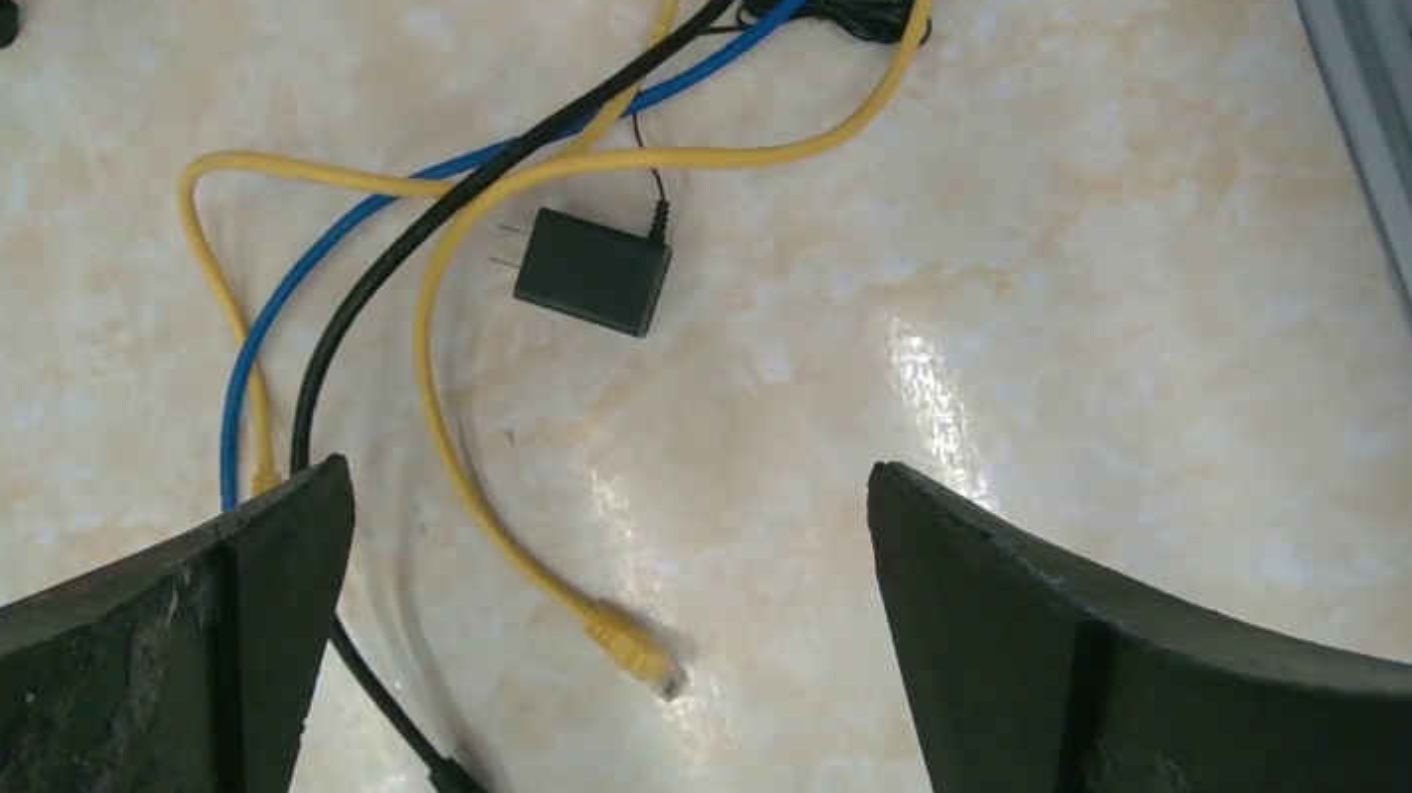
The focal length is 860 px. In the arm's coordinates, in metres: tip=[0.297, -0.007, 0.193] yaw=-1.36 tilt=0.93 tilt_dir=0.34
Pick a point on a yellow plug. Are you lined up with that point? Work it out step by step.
Yellow plug: at (615, 631)
Spot straight below the gripper: (696, 436)
Error right in the picture ≈ -0.030 m
Error up in the picture ≈ -0.072 m
Picture right, in the arm's axes = (cos(yaw), sin(yaw)) = (cos(-1.36), sin(-1.36)) = (0.209, -0.978)
Picture up, in the arm's axes = (-sin(yaw), cos(yaw)) = (0.978, 0.209)
Move = error right × picture right + error up × picture up = -0.030 × (0.209, -0.978) + (-0.072) × (0.978, 0.209) = (-0.077, 0.014) m
Goal = tip + move = (0.297, -0.007) + (-0.077, 0.014) = (0.220, 0.007) m
Distance to move = √((-0.077)² + 0.014²) = 0.078 m
Lined up (within 0.02 m)? 0.078 ≥ 0.02, so no
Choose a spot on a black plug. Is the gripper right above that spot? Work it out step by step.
Black plug: at (591, 268)
Spot straight below the gripper: (696, 436)
Error right in the picture ≈ -0.035 m
Error up in the picture ≈ 0.061 m
Picture right, in the arm's axes = (cos(yaw), sin(yaw)) = (cos(-1.36), sin(-1.36)) = (0.209, -0.978)
Picture up, in the arm's axes = (-sin(yaw), cos(yaw)) = (0.978, 0.209)
Move = error right × picture right + error up × picture up = -0.035 × (0.209, -0.978) + 0.061 × (0.978, 0.209) = (0.052, 0.047) m
Goal = tip + move = (0.297, -0.007) + (0.052, 0.047) = (0.349, 0.040) m
Distance to move = √(0.052² + 0.047²) = 0.070 m
Lined up (within 0.02 m)? 0.070 ≥ 0.02, so no
